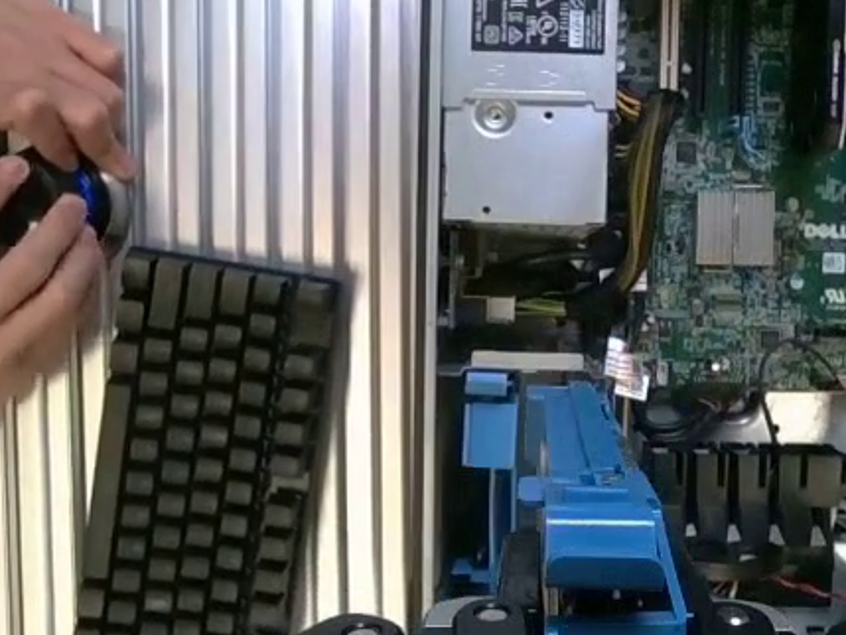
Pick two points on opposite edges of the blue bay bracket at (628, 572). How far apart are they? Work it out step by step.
Real span: about 2.1 cm
Edges: (546, 585), (675, 566)
Apparent span = sqrt((675 - 546)^2 + (585 - 566)^2) = 130 px
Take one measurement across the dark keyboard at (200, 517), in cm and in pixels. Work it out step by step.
Real span: about 11.9 cm
Edges: (90, 502), (297, 530)
Apparent span = sqrt((297 - 90)^2 + (530 - 502)^2) = 209 px
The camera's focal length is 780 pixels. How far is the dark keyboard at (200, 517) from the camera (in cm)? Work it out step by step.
Distance = focal length * real span / apparent span = 780 * 11.9 / 209 = 44.4 cm
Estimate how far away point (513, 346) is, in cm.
36.8
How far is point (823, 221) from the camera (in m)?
0.45
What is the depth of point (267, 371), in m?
0.44
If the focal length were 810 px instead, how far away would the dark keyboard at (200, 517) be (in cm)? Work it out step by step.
Distance = focal length * real span / apparent span = 810 * 11.9 / 209 = 46.1 cm
